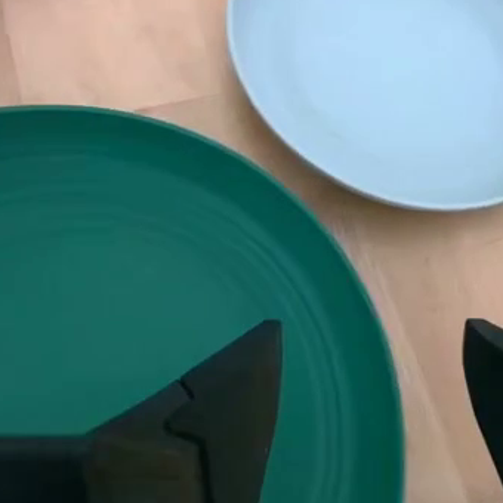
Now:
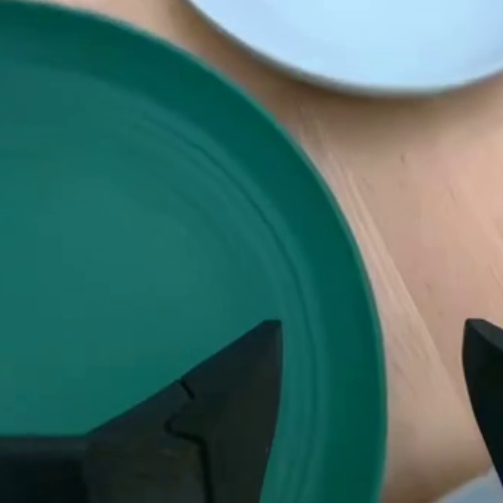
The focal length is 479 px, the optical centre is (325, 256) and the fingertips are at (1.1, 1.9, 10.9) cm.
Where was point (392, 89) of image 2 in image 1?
[422, 208]
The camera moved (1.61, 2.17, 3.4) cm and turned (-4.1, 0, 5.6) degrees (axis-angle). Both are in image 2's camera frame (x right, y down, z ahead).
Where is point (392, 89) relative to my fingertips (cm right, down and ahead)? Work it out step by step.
Same point in image 1: (422, 208)
Lens distortion: small
Corrected for the turn = (422, 208) rotated by (4.1, 0, -5.6) degrees = (416, 164)
Shift in y = 164 - 89 = 75 px
Pixels from centre = 164 - 256 = -92 px
Depth = (focal length × move down - pixels from centre × move ahead) / shift = (479 × 2.17 - (-92) × 3.4) / 75 = (1039.43 - (-312.8)) / 75 = 1352.23 / 75 = 18.0 cm
Right of the camera = (x - centre x) × depth / focal length = (392 - 325) × 18.0 / 479 = 2.5 cm
Down from the camera = (y - centre y) × depth / focal length = (89 - 256) × 18.0 / 479 = -6.3 cm
From the fingertips = (right, down, depth) - fingertips = (2.5, -6.3, 18.0) - (1.1, 1.9, 10.9) = (1.4, -8.2, 7.1) cm
Between the fingers? no
